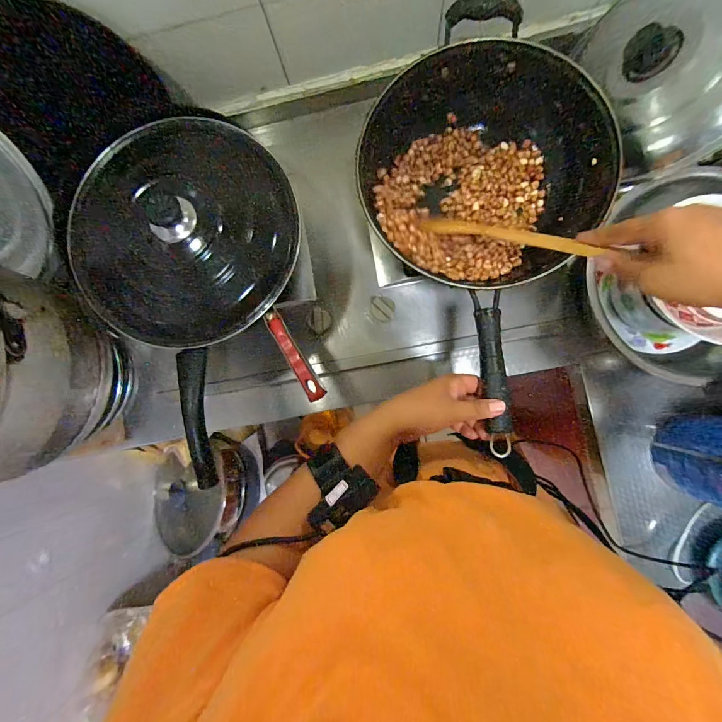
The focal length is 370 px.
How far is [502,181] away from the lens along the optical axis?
54.0 centimetres

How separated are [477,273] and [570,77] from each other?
0.843ft

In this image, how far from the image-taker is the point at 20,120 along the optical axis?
479 millimetres

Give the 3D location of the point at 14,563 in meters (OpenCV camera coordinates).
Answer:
(-0.711, 0.416, 0.753)

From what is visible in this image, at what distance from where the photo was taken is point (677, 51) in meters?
0.445

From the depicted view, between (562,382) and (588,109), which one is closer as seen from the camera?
(588,109)

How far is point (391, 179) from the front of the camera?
53.7 centimetres

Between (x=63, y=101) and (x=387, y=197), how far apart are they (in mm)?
449

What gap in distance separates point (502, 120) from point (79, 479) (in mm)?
1162

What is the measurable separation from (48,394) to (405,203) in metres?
0.553

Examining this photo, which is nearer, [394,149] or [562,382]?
[394,149]

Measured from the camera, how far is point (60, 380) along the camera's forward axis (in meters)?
0.492

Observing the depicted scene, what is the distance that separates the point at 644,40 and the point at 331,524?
67.2 cm

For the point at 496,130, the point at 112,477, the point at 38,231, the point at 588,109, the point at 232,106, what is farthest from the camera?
the point at 112,477

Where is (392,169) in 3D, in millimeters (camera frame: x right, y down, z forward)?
(47, -281, 539)

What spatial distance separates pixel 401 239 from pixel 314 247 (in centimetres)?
20.2

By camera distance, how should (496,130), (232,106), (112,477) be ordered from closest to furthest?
(496,130) → (232,106) → (112,477)

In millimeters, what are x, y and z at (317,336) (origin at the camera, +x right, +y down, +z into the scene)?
(-73, -42, 615)

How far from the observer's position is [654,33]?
1.455 ft

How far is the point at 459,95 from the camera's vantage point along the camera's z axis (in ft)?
1.689

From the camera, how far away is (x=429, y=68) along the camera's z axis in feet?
1.616

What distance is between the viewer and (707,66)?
0.453 metres

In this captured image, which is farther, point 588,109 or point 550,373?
point 550,373
